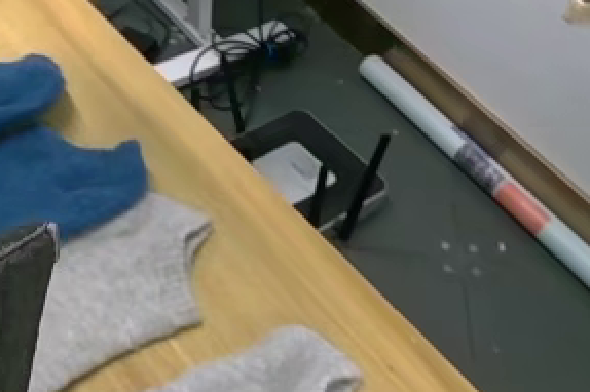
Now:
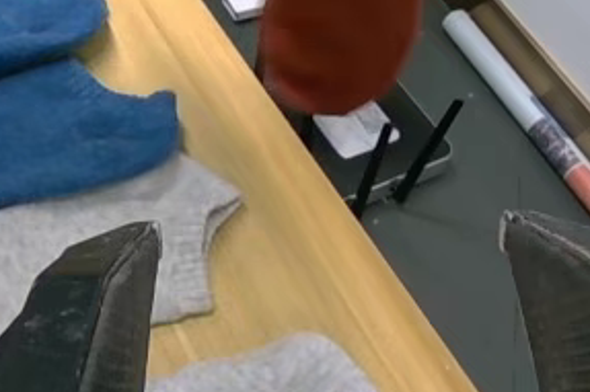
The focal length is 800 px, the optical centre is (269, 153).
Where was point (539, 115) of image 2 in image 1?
[461, 142]
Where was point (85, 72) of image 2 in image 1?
[54, 135]
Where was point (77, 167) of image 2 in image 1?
[61, 216]
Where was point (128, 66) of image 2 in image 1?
[91, 125]
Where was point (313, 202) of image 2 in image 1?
[275, 219]
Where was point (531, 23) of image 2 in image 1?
[441, 59]
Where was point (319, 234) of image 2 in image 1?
[285, 245]
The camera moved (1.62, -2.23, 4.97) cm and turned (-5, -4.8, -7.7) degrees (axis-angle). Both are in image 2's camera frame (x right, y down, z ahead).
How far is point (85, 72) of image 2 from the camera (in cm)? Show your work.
In image 1: (54, 135)
Lens distortion: small
Corrected for the turn = (54, 135) rotated by (5, 4.8, 7.7) degrees = (132, 42)
Shift in x = 132 - 85 = 47 px
Pixels from centre = 132 - 269 = -137 px
Depth = (focal length * move right - pixels from centre * move ahead) / shift = (800 * 1.62 - (-137) * 4.97) / 47 = (1296 - (-680.89)) / 47 = 1976.89 / 47 = 42.1 cm
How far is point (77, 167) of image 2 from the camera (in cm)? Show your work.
In image 1: (61, 216)
Lens distortion: small
Corrected for the turn = (61, 216) rotated by (5, 4.8, 7.7) degrees = (130, 122)
Shift in x = 130 - 77 = 53 px
Pixels from centre = 130 - 269 = -139 px
Depth = (focal length * move right - pixels from centre * move ahead) / shift = (800 * 1.62 - (-139) * 4.97) / 53 = (1296 - (-690.83)) / 53 = 1986.83 / 53 = 37.5 cm
